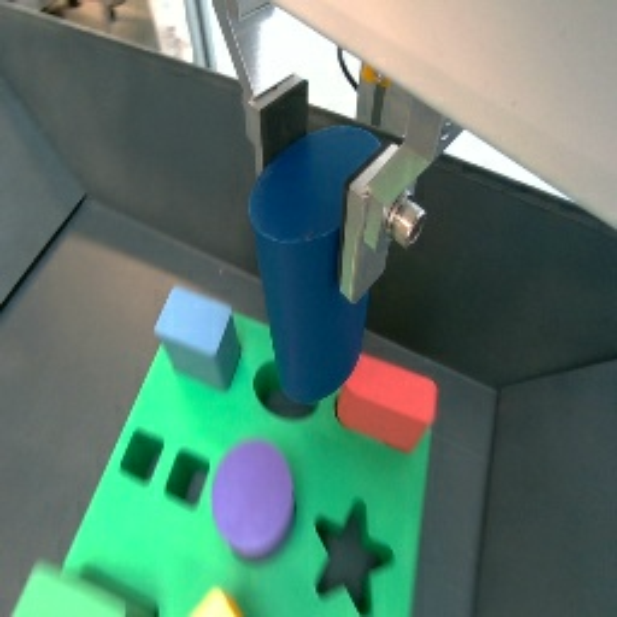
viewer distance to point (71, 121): 409mm
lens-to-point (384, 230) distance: 113mm
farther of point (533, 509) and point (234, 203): Point (234, 203)
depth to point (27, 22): 362mm
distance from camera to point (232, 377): 312mm
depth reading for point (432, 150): 102mm
